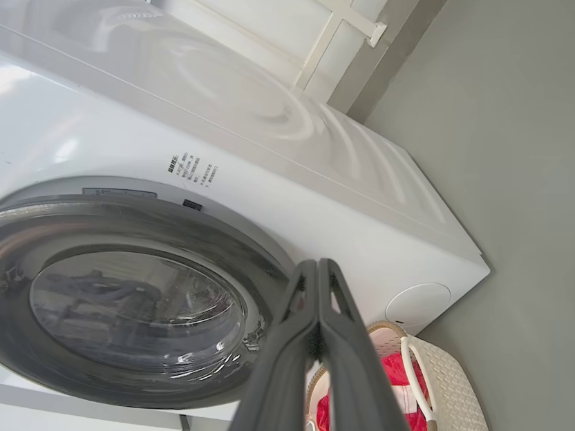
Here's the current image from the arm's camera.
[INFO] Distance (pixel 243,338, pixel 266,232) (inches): 8
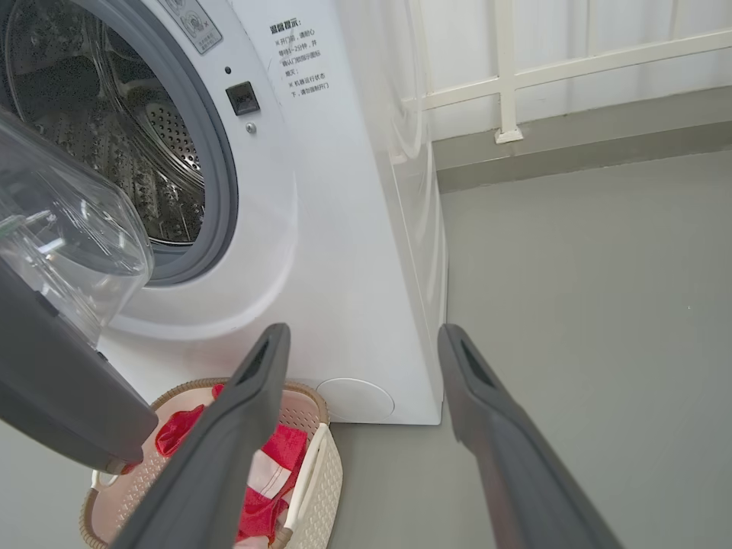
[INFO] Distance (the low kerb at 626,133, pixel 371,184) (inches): 37
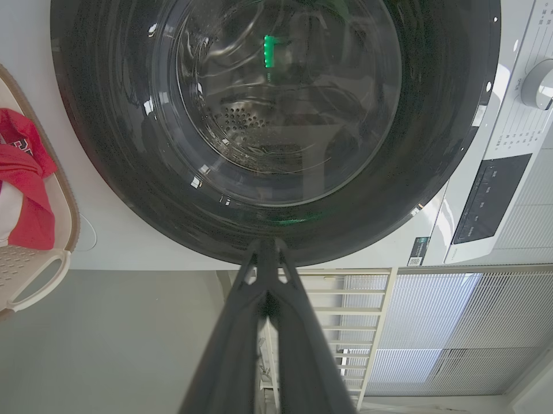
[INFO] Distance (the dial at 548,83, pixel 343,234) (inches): 12
